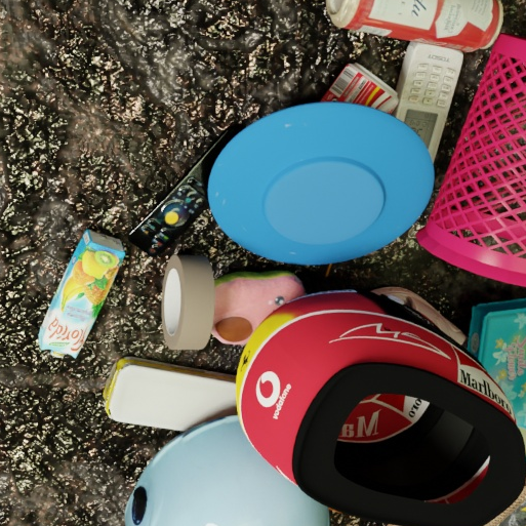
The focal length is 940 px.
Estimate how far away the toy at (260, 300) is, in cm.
98.6
